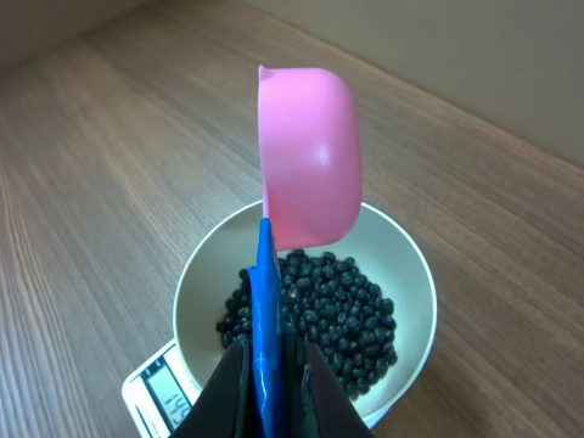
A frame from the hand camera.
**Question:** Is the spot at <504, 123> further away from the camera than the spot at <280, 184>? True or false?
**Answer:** true

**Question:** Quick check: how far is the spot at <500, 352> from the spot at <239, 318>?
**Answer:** 20.7 cm

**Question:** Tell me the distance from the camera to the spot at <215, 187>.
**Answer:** 46.0 cm

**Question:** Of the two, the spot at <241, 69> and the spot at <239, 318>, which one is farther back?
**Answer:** the spot at <241, 69>

